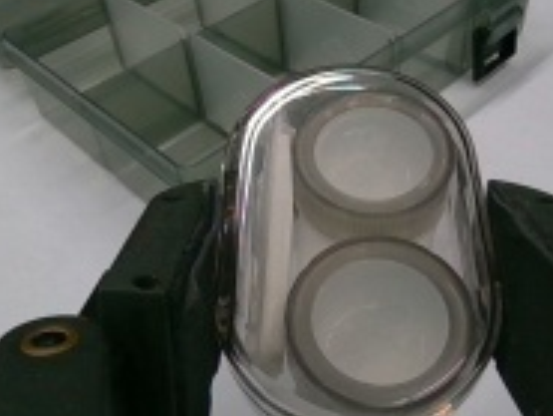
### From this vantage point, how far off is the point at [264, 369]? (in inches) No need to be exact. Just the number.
3

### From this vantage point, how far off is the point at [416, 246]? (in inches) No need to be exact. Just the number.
3

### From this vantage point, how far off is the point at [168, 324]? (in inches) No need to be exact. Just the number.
3

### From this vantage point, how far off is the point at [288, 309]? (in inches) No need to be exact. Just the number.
3

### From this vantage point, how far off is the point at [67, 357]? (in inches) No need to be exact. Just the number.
3

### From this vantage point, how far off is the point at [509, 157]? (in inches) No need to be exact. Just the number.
10

